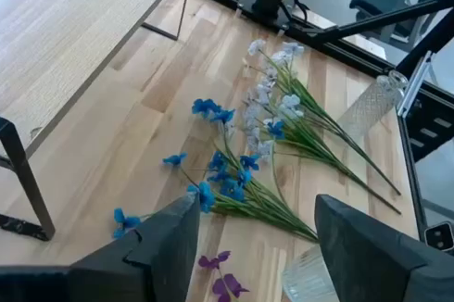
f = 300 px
Prompt: Judging by the image, how wide do you think the vase @ (382, 95) is? Use m. A rough figure will do. Return JSON.
Response: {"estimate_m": 0.05}

Prompt: Now determine: the purple flower @ (229, 283) or the vase @ (382, 95), which is farther from the camera? Return JSON.
Response: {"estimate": "vase"}

